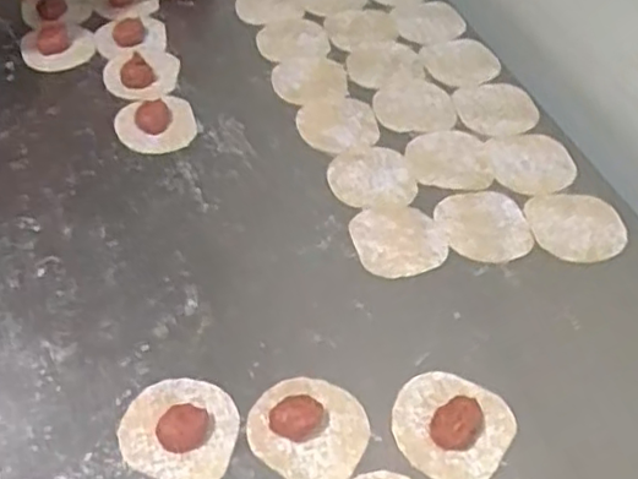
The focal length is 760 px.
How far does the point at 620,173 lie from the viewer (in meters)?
0.73

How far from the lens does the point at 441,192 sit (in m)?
0.72

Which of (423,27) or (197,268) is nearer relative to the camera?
(197,268)

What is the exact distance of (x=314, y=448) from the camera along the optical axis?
0.55 meters

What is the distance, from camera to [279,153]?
748 millimetres

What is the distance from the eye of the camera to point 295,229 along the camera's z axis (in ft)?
2.24

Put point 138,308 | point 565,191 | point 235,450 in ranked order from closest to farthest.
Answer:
point 235,450
point 138,308
point 565,191

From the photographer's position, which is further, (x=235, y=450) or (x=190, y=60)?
(x=190, y=60)

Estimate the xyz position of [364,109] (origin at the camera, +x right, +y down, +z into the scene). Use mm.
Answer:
(44, -132, 783)

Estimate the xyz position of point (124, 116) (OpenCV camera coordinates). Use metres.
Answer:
(-0.200, -0.126, 0.763)

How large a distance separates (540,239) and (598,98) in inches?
6.73

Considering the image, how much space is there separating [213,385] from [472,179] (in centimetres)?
31.6

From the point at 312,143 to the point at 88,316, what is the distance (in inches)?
11.02

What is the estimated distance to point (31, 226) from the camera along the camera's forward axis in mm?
674

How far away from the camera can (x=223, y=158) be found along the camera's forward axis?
2.428 feet

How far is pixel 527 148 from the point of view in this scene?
761 millimetres

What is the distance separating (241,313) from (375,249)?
0.431 ft

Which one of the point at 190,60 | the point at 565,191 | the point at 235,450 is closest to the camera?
the point at 235,450

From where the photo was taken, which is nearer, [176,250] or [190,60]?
[176,250]

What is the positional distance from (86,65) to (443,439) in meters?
0.55

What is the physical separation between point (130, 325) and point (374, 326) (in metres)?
0.20

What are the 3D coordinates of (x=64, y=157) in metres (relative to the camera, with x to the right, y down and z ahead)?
(-0.258, -0.083, 0.747)

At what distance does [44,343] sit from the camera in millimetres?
593
